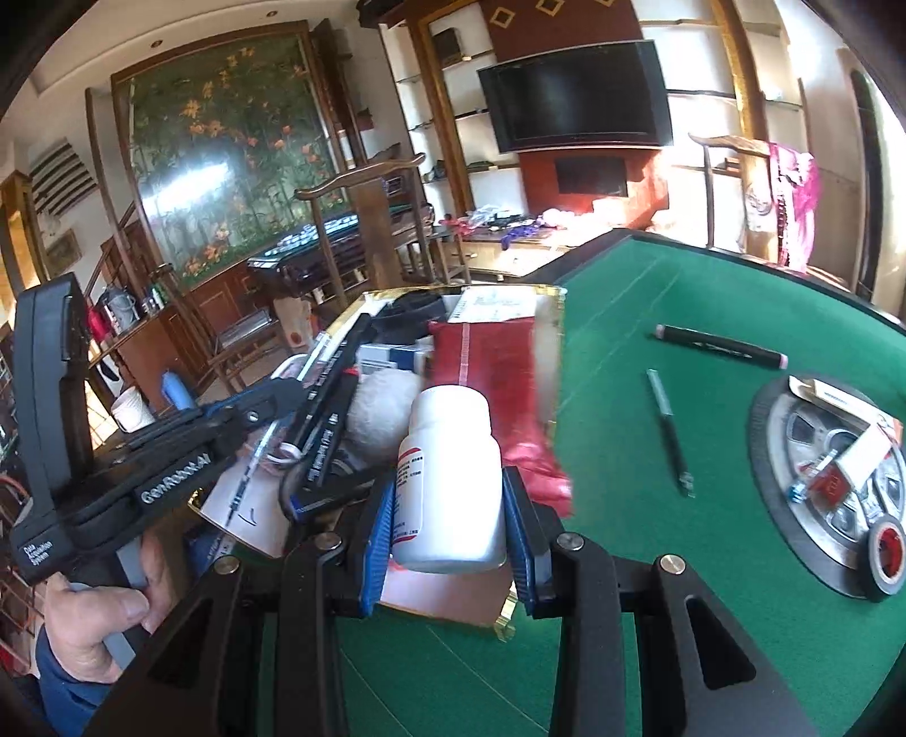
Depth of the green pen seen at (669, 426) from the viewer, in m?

0.221 meters.

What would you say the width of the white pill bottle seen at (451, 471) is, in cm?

3.3 centimeters.

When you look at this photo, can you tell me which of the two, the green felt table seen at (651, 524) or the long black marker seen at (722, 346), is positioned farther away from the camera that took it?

The long black marker.

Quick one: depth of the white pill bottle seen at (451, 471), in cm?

10.1 centimeters.

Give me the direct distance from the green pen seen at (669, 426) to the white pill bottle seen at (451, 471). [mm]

202 millimeters.

